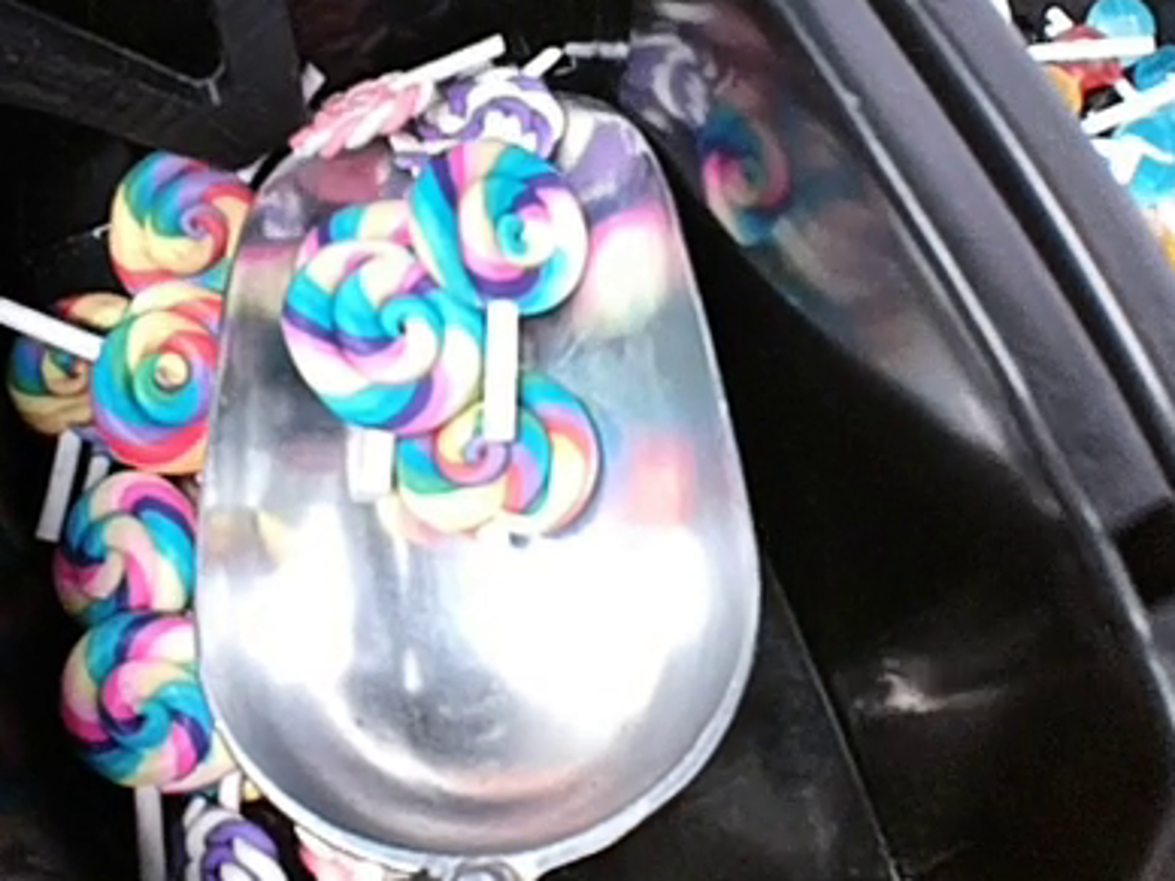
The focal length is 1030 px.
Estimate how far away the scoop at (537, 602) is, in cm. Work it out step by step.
Real span ~ 5.7 cm
Opposite edges: (201, 668), (754, 560)
Apparent span = sqrt((754 - 201)**2 + (668 - 560)**2) = 563 px
Depth = focal length * real span / apparent span = 1030 * 5.7 / 563 = 10.4 cm
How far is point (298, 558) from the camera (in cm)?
10.7
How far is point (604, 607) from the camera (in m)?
0.105
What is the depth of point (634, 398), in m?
0.116
